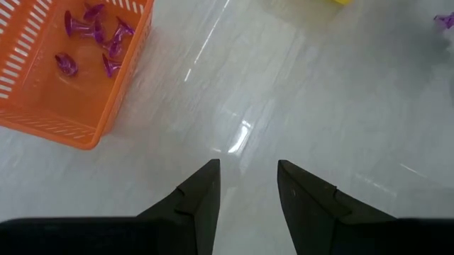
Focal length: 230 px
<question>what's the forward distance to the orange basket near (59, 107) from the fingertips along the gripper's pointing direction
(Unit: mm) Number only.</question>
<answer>114</answer>
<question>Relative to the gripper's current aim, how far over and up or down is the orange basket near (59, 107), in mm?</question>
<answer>left: 172 / up: 2</answer>
